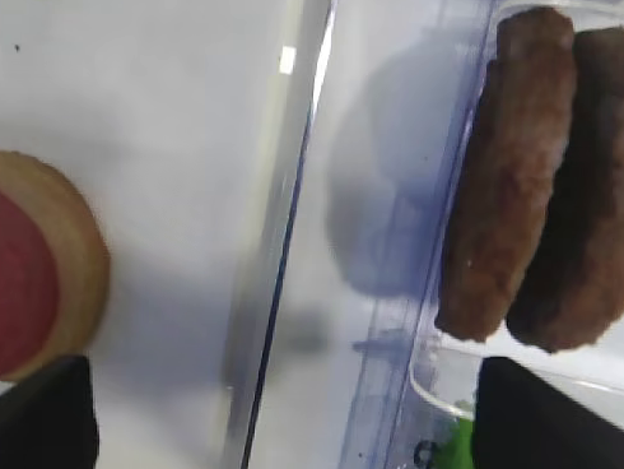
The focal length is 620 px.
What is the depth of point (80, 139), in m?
0.26
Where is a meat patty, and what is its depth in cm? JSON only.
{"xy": [517, 144], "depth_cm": 14.1}
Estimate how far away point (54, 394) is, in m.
0.10
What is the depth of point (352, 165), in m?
0.24
